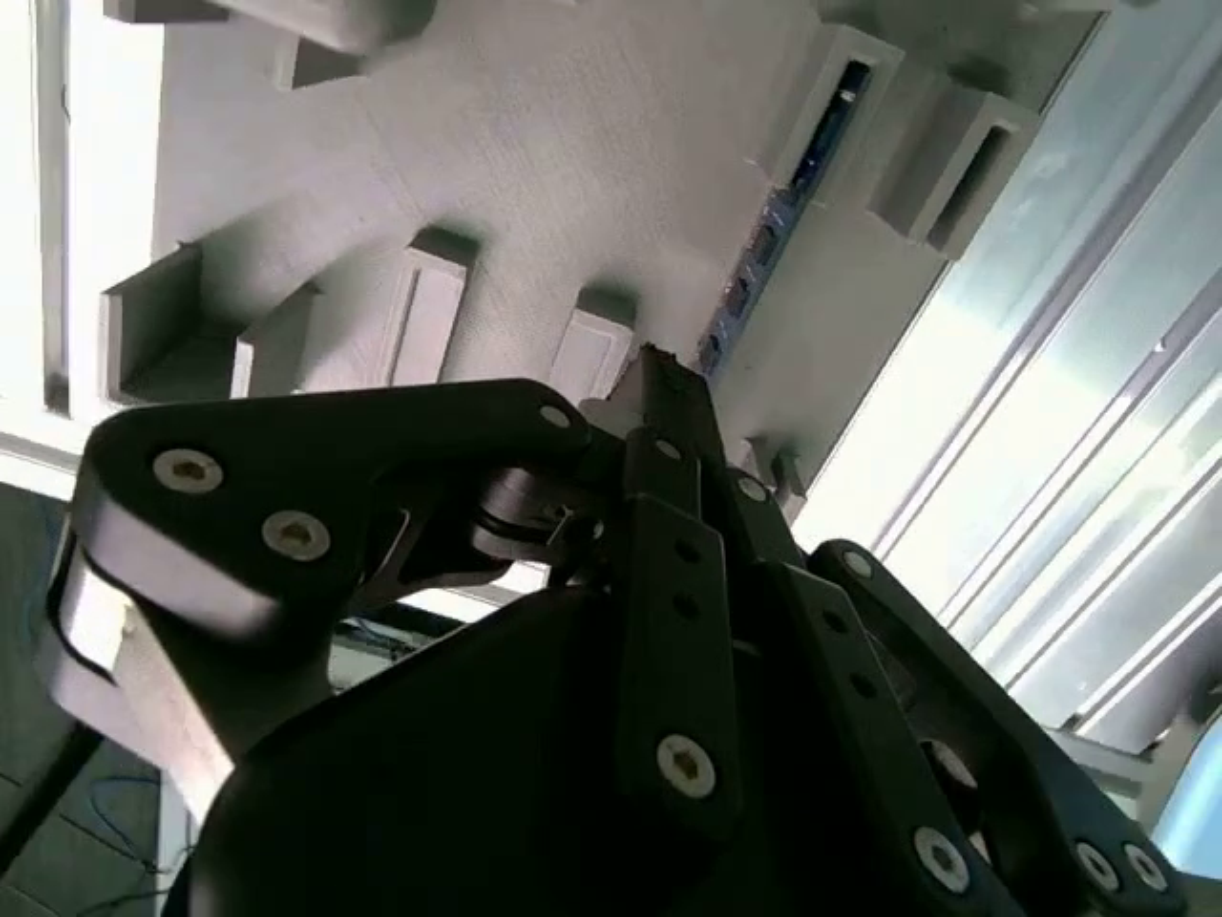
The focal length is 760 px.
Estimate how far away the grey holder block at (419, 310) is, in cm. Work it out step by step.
Actual size ≈ 1.8 cm
Edges: (391, 302), (455, 321)
Size in the image = √((455 − 391)² + (321 − 302)²) = 67 px
Distance = focal length × actual size ÷ size in the image = 760 × 1.8 ÷ 67 = 20.4 cm
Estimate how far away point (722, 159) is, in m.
0.19
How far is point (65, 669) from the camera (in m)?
0.08
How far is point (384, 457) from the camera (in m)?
0.09
